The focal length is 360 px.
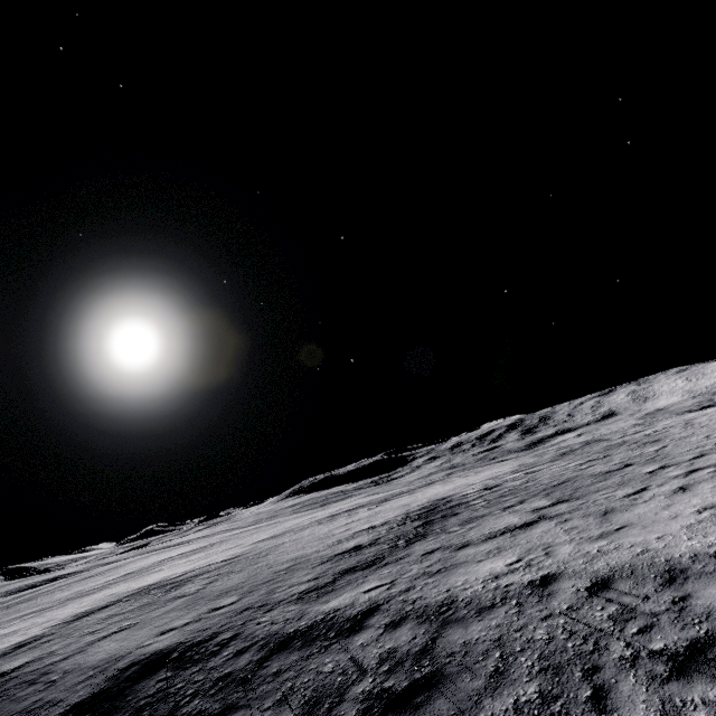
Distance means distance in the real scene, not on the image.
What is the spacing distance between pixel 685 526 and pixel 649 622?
3322 millimetres

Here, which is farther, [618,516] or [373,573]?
[373,573]

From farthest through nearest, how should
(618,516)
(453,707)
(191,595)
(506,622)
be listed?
(191,595) > (618,516) > (506,622) > (453,707)

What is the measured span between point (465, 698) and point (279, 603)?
7.74 m

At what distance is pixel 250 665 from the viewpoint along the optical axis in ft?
26.9

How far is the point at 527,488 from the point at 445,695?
1277 cm

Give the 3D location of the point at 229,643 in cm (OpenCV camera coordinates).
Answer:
(-338, 755, 945)

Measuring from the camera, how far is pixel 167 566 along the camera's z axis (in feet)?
103

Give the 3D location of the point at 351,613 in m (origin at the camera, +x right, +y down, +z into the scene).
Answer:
(-0.15, 6.24, 8.74)

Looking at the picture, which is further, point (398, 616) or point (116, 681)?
point (116, 681)

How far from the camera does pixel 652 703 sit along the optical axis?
4.26 m

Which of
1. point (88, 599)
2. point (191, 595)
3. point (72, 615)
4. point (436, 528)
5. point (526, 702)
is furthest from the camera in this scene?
point (88, 599)

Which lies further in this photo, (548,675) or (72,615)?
(72,615)

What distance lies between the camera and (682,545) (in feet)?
22.3

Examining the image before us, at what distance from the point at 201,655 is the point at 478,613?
741 centimetres

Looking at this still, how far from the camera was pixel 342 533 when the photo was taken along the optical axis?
64.6ft

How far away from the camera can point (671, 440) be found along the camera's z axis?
17594mm

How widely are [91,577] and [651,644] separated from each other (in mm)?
59917

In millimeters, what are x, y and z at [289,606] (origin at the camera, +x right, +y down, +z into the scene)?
(-2054, 7431, 10688)

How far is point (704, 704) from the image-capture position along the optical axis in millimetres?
4035

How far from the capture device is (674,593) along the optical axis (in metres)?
5.73

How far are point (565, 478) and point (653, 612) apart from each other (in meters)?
11.7

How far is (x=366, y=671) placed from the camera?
6.63 meters
